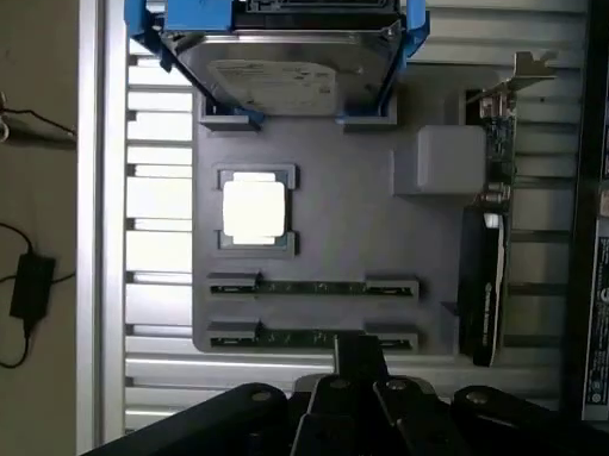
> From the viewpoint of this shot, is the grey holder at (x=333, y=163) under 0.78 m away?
Yes.
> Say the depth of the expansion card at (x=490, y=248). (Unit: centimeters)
Roughly 25.7 cm from the viewpoint.
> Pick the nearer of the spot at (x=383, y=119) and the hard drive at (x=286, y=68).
Looks like the hard drive at (x=286, y=68).
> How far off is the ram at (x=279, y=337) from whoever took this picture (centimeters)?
Its depth is about 34.0 cm.
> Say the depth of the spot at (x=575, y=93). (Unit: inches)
Close to 12.9 in.
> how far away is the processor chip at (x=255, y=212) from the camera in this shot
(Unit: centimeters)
It's about 32.3 cm away.
